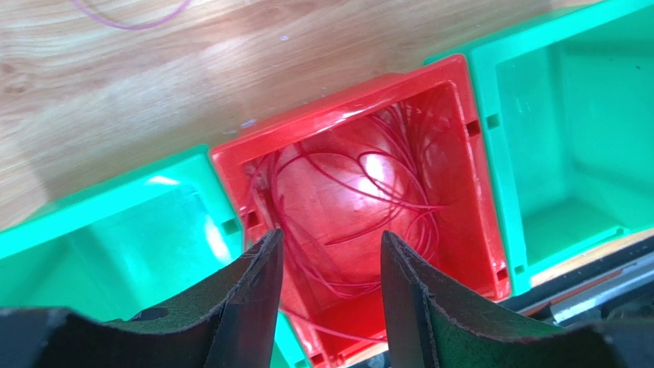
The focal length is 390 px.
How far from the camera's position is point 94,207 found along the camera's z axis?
162mm

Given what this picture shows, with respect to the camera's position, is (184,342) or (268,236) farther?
(268,236)

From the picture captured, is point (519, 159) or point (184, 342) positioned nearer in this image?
point (184, 342)

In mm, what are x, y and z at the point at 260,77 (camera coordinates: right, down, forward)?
(-39, -63, 234)

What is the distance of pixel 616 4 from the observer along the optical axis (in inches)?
7.09

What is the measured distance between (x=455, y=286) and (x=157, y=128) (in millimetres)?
199

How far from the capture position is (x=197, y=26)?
8.64 inches

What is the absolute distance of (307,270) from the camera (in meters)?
0.275

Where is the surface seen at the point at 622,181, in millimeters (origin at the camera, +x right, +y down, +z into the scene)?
(192, -1, 250)

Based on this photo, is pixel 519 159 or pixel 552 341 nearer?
pixel 552 341

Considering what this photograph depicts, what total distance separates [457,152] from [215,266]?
6.75 inches

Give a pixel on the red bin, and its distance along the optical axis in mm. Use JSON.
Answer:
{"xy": [478, 197], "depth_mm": 199}

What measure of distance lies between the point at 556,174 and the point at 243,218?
0.245 meters

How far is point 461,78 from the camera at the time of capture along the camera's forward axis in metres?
0.176

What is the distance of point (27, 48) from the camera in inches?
8.13

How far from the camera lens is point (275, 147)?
6.62 inches

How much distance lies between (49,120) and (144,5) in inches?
3.23

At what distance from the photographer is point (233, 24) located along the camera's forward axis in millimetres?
223
